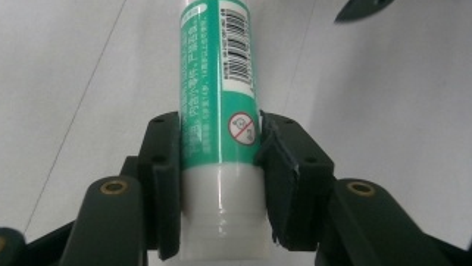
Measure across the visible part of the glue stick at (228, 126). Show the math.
Real span ~ 2.0 cm
Edges: (182, 127), (258, 126)
Span in the image = sqrt((258 - 182)**2 + (127 - 126)**2) = 76 px
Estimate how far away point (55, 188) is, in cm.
14.0
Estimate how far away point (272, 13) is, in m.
0.16
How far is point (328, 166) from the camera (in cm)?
7.1
